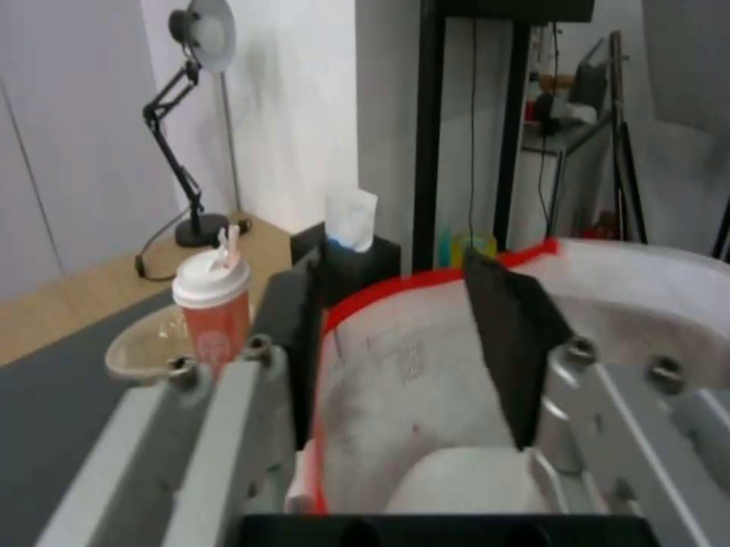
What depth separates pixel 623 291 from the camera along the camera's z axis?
181 millimetres

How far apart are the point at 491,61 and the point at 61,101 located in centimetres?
130.0

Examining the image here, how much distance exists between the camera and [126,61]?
1.22 metres

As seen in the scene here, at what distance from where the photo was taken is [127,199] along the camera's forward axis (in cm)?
130.4

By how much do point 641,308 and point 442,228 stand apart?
2.969ft

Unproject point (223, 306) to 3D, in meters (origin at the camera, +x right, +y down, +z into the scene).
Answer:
(-0.163, 0.030, 0.421)

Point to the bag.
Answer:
(456, 486)

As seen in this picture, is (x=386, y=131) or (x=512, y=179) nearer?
(x=386, y=131)

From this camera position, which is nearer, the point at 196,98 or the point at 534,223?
the point at 196,98

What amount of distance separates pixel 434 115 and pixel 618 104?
1776 millimetres

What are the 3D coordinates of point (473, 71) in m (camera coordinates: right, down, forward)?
(0.293, -0.411, 0.999)

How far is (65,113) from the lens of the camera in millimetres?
1126

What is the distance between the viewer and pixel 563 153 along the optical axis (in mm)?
1539

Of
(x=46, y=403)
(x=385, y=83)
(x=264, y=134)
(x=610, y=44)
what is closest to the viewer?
(x=46, y=403)

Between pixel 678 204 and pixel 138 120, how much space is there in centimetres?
259.1

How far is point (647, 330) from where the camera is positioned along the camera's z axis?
17.9 cm

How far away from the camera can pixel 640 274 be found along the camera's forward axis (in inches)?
7.18

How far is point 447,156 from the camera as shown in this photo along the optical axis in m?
1.01
